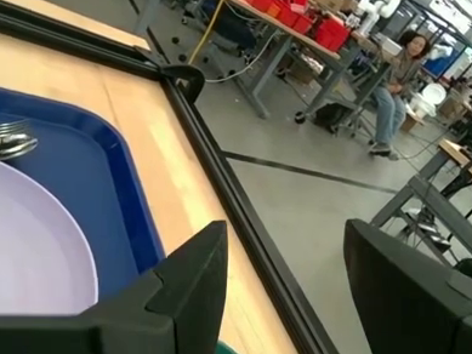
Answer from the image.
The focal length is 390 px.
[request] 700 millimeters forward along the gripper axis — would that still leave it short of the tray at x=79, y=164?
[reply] no
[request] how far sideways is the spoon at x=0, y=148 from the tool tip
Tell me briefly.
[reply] Around 247 millimeters left.
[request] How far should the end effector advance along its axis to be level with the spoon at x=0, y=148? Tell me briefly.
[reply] 258 millimeters forward.
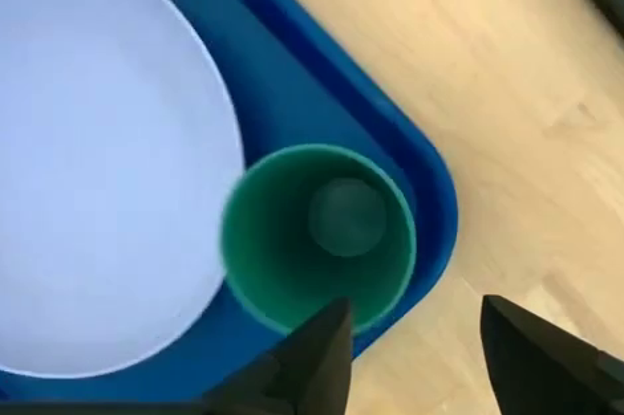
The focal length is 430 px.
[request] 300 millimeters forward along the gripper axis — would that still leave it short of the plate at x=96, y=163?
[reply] no
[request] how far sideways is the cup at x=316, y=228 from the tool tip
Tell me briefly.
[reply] Around 47 millimeters left.
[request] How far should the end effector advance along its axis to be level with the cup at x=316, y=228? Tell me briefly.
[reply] 157 millimeters forward.
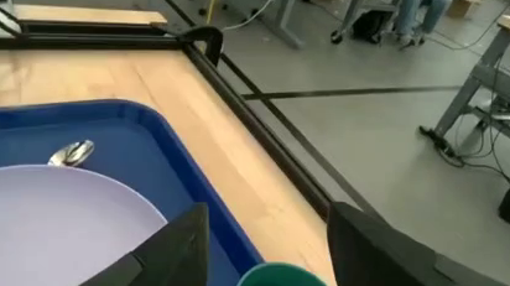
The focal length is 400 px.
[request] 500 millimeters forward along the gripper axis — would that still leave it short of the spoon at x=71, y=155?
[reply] no
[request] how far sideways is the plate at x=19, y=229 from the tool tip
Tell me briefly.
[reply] Around 201 millimeters left.
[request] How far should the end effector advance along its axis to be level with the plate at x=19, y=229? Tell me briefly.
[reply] 214 millimeters forward.
